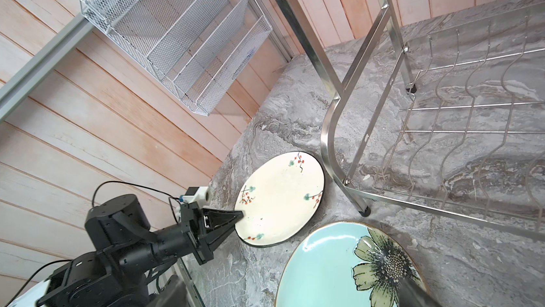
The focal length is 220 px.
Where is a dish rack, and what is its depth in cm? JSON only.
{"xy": [178, 22], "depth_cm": 54.5}
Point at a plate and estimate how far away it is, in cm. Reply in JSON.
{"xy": [279, 197], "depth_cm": 44.7}
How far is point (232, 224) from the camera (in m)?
0.411
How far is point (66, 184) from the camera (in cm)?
54.8
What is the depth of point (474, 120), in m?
0.305
